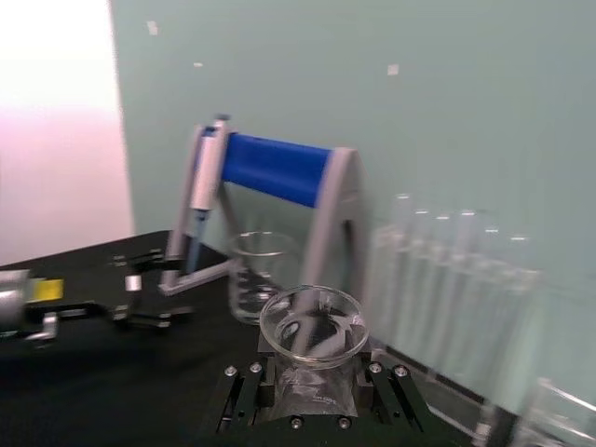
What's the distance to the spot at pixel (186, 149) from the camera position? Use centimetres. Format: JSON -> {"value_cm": 79.1}
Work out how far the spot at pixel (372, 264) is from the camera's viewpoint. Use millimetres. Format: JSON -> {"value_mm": 418}
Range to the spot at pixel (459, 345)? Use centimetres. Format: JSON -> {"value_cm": 43.0}
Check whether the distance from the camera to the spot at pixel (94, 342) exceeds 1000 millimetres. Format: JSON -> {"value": false}
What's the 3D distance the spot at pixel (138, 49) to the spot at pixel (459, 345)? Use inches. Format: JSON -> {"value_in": 35.0}
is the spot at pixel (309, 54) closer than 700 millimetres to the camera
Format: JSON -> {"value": true}
